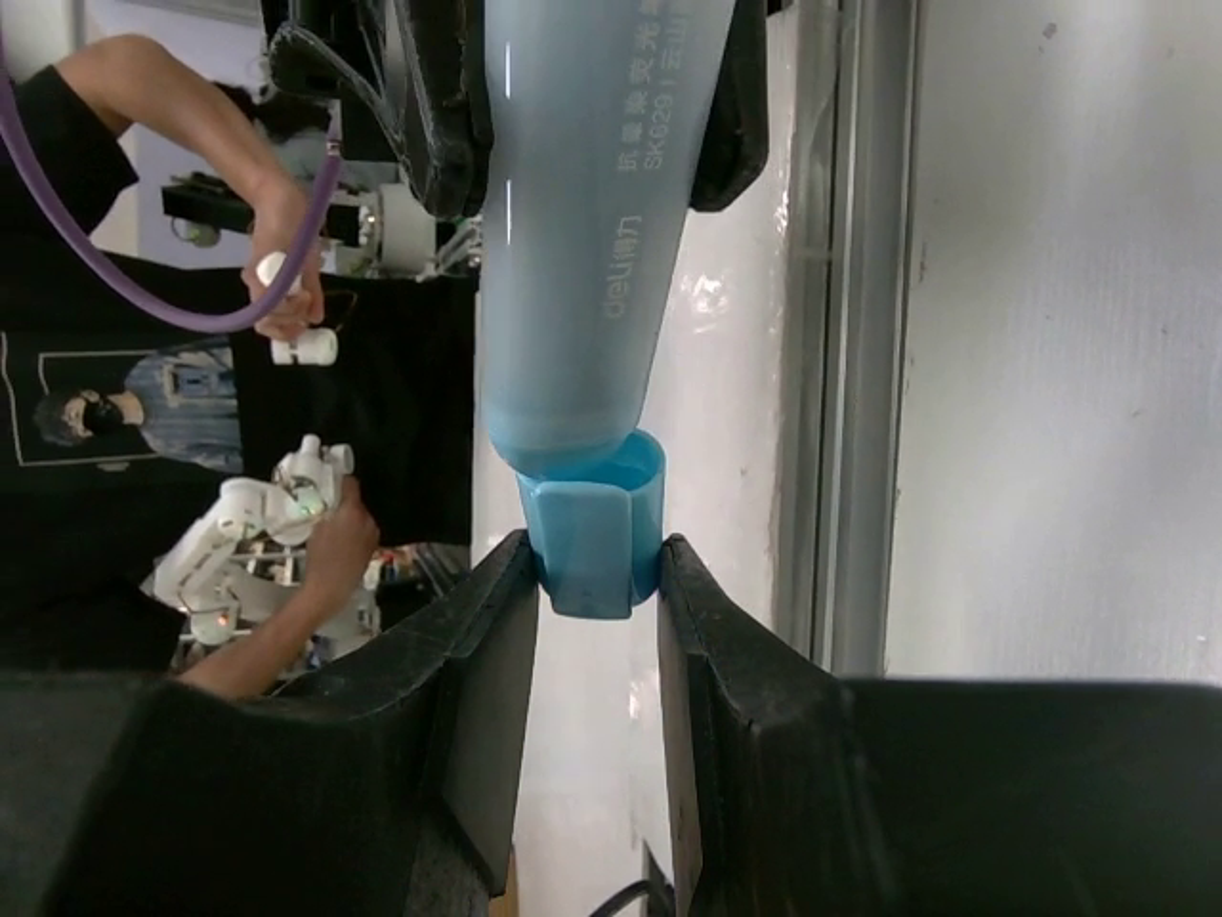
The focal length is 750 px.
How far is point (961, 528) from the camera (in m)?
0.225
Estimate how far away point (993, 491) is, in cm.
21.4
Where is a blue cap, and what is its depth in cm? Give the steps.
Pixel: (592, 516)
Endpoints: (533, 549), (660, 517)
Span in pixels = sqrt((660 - 533)^2 + (549 - 517)^2) = 131 px
True span: about 2.3 cm
Depth = focal length * true span / span in pixels = 750 * 2.3 / 131 = 13.2 cm
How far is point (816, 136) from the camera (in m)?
0.292
